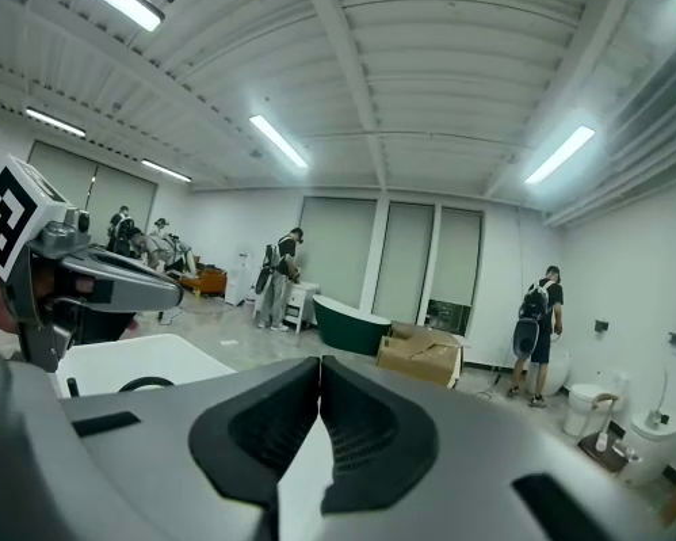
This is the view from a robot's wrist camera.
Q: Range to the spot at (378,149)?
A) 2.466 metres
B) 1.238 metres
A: A
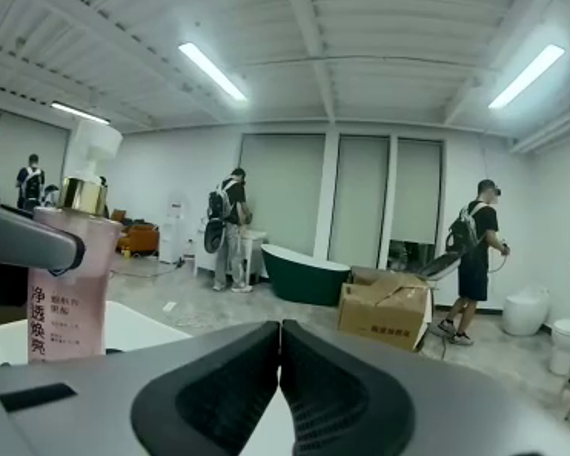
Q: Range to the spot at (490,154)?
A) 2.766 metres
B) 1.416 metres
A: A
